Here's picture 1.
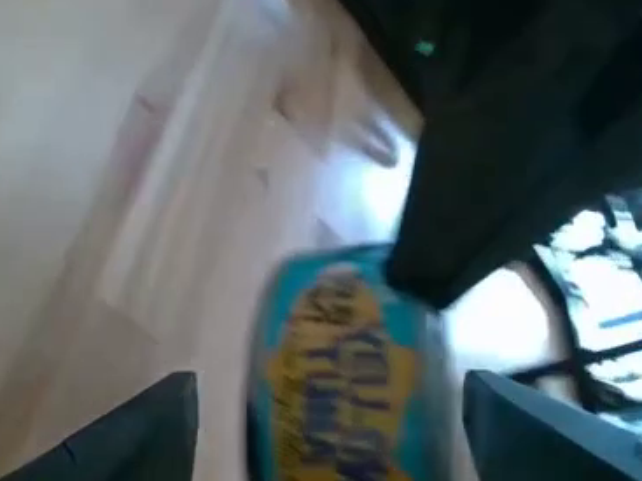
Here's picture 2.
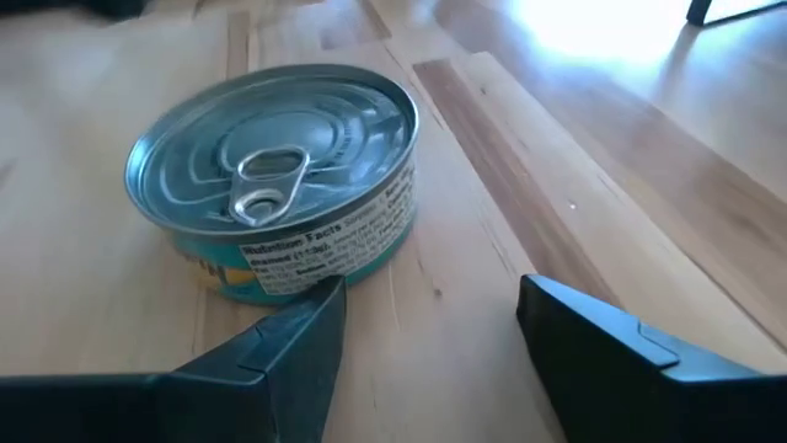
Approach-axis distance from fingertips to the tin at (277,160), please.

1.3 centimetres.

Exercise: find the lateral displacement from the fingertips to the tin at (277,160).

4.5 centimetres to the left.

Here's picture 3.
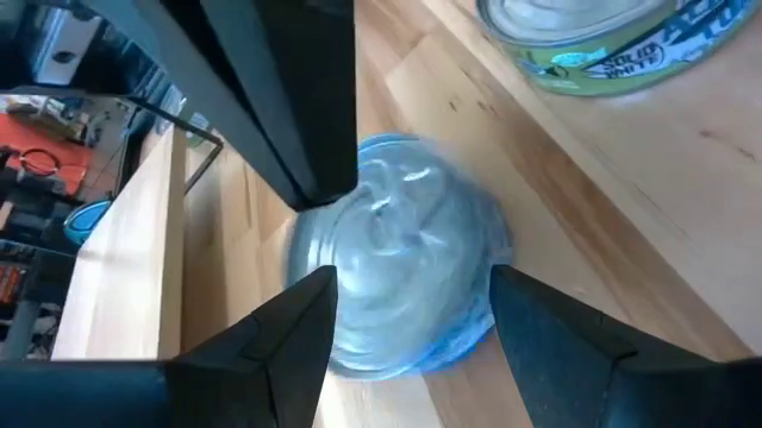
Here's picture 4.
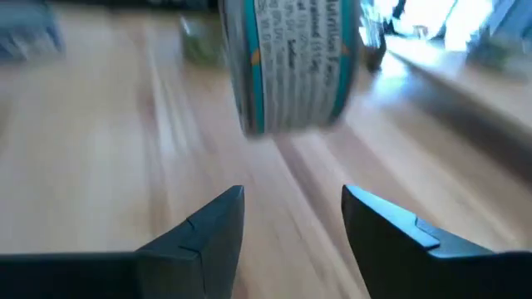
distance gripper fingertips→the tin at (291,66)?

5.1 centimetres.

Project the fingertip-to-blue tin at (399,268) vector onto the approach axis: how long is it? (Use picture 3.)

2.7 centimetres.

